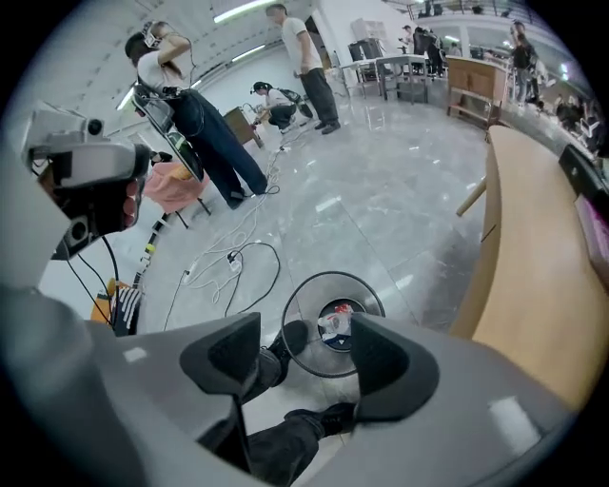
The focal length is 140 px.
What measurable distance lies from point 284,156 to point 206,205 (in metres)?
1.186

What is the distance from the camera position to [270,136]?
7.579 feet

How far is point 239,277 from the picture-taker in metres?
0.822

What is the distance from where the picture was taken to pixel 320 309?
573mm

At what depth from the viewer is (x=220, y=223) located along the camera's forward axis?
4.124 ft

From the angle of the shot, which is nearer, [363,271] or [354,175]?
[363,271]

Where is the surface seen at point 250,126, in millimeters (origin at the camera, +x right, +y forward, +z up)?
(-833, 1831, 1837)

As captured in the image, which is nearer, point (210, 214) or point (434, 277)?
point (434, 277)

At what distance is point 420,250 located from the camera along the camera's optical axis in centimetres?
51.8

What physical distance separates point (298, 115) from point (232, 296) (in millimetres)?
3347

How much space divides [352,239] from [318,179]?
0.590 meters

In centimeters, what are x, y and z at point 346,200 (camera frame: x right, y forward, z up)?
(25.5, 81.0, 25.4)

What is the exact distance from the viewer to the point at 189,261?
1158mm

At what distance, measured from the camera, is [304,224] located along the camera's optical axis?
841mm

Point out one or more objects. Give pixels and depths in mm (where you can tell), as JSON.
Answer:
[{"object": "bin", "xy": [327, 277]}, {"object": "trash", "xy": [336, 321], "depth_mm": 438}]

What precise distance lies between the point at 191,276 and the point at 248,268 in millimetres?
666

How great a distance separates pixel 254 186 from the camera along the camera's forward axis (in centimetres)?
117.7

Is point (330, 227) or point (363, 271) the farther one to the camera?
point (330, 227)
